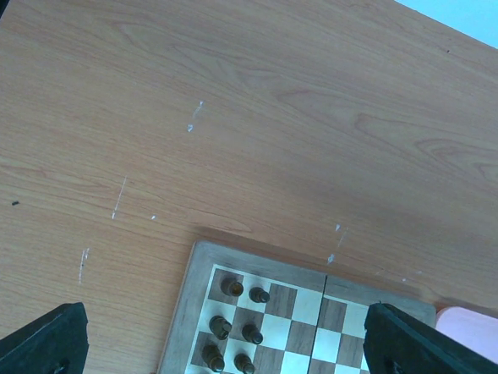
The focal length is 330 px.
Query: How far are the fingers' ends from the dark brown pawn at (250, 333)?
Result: around 0.227 m
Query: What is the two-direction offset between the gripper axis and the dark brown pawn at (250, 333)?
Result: right by 0.023 m / down by 0.165 m
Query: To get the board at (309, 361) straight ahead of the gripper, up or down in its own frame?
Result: down
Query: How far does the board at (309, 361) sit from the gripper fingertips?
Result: around 0.279 m
